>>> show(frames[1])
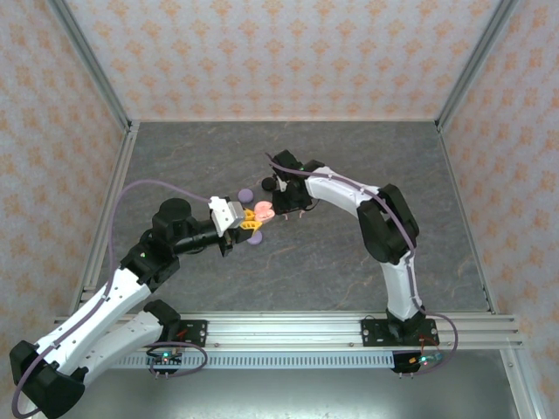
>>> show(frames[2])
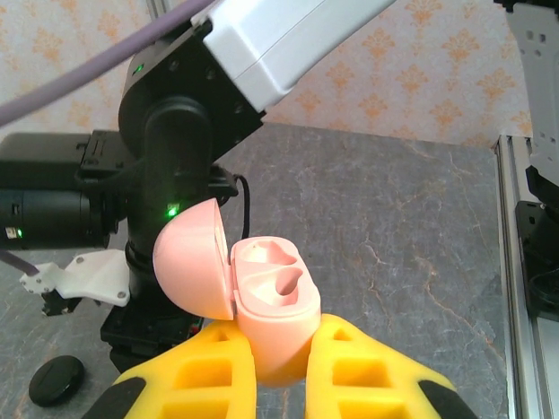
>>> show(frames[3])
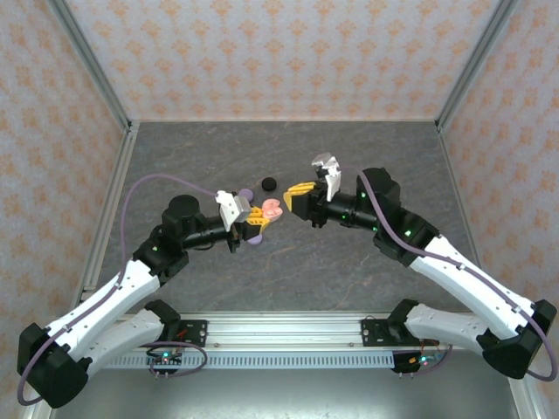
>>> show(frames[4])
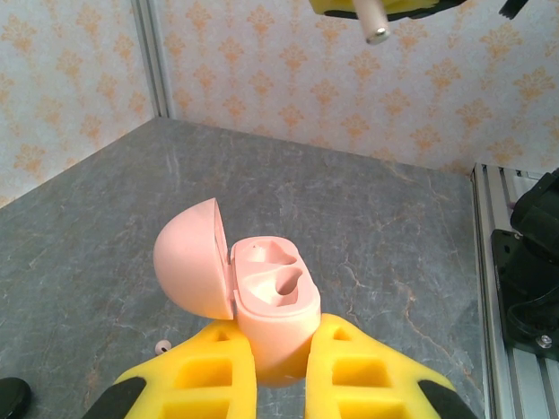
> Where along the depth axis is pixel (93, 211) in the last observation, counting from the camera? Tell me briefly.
55.1 centimeters, roughly.
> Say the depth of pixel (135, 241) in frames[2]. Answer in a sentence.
Pixel (135, 241) in frames[2] sits about 23.5 centimeters away.
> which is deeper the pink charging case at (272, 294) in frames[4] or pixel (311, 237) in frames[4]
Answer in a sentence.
My answer is pixel (311, 237) in frames[4].
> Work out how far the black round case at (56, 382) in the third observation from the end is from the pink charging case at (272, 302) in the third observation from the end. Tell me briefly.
About 36.9 centimeters, straight-line.
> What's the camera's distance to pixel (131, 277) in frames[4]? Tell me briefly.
44.5 centimeters from the camera.
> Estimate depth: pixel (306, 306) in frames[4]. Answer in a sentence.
I'd say 7.9 centimeters.
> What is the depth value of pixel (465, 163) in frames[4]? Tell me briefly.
Estimated at 69.5 centimeters.
